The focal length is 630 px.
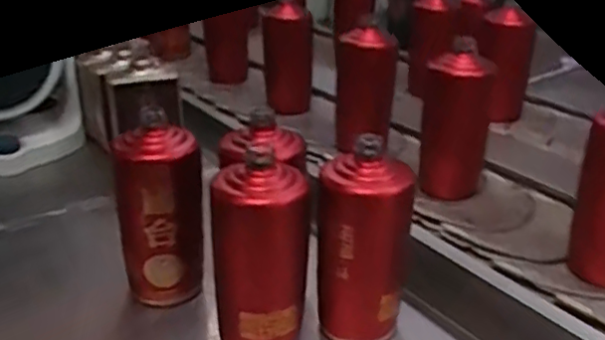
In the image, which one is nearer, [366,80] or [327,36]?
[366,80]

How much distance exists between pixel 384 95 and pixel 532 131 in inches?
10.96

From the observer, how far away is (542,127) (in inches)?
40.22

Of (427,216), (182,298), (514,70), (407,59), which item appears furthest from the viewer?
(407,59)

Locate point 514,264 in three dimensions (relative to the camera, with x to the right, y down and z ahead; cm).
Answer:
(22.4, 10.0, 66.4)

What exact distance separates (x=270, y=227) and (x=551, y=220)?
38.9cm

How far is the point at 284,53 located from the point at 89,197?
1.269ft

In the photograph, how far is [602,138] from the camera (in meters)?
0.594

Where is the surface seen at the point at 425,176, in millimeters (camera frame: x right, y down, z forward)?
(155, 8, 791)

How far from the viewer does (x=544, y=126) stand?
3.360ft

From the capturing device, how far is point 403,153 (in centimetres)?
92.0

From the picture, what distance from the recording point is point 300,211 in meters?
0.534

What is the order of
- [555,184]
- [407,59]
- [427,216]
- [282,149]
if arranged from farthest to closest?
1. [407,59]
2. [555,184]
3. [427,216]
4. [282,149]

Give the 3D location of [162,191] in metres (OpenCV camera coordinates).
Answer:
(-0.133, 0.020, 0.597)

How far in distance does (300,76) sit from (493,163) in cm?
35.5

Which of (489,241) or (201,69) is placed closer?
(489,241)

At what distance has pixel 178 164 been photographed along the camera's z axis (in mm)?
585

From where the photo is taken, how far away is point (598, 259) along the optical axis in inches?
23.93

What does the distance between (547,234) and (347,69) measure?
359mm

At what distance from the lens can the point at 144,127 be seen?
59.4 centimetres

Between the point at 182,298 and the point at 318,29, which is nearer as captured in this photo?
the point at 182,298

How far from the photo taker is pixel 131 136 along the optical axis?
60.5 cm

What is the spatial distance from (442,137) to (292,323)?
13.43 inches
